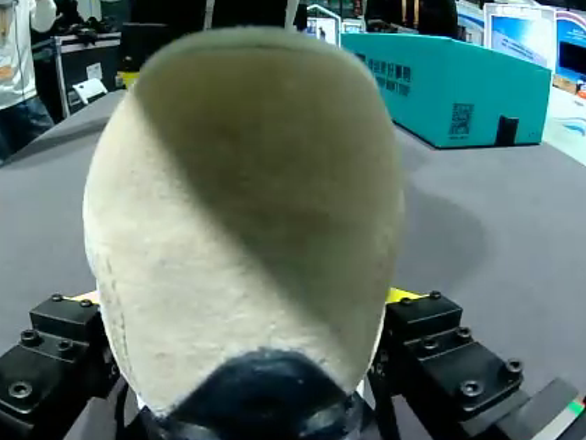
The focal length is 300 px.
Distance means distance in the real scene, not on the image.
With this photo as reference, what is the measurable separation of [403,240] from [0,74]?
137.0cm

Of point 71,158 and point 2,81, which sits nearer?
point 71,158

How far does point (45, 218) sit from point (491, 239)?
0.362 meters

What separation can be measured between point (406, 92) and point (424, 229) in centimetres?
27.0

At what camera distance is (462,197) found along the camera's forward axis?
0.796ft

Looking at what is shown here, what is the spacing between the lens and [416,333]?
0.077 m

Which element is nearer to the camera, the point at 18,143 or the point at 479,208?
the point at 479,208

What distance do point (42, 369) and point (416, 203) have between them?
0.254 metres

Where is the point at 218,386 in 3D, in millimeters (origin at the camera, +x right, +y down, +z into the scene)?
(-14, 35, 53)

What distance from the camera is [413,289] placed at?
0.157 metres

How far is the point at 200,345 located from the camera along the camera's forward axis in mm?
52

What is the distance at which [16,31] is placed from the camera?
23.38 inches

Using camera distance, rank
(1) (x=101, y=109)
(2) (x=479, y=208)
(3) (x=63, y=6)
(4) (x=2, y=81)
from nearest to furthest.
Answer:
(2) (x=479, y=208) → (1) (x=101, y=109) → (4) (x=2, y=81) → (3) (x=63, y=6)

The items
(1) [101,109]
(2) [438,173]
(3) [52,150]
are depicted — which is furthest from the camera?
(1) [101,109]

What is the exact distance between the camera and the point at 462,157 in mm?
324

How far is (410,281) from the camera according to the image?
0.163m

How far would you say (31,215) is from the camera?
187 millimetres

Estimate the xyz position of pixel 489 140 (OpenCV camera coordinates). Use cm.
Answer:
(29.4, -10.1, 35.5)

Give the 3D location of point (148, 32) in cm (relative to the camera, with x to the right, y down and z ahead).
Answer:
(-4.2, -5.5, 6.7)

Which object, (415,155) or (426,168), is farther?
(415,155)

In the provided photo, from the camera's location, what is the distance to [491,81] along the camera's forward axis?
0.304 meters

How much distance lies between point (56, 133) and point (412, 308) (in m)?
0.568

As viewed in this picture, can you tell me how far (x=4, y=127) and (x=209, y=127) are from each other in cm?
134.7
